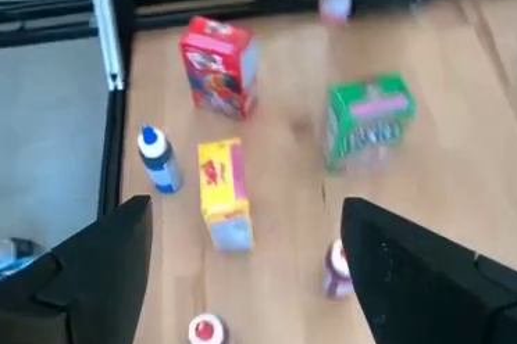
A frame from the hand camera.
### how far ahead of the gripper tips is the small green cereal carton at pixel (370,103) along its axis
I need it in millimetres. Use a full sentence.
The forward offset of the small green cereal carton at pixel (370,103) from the gripper's fingertips along the gripper's pointing direction is 308 mm.

### quick check: the small green cereal carton at pixel (370,103) left or right of the tool tip
Use a full sentence.
The small green cereal carton at pixel (370,103) lies to the gripper's right.

### How far forward along the gripper's axis does the yellow carton at pixel (221,175) sit relative to the gripper's fingertips (millimetres)? Use a full sentence.
The forward distance from the fingertips along the gripper's axis to the yellow carton at pixel (221,175) is 264 mm.

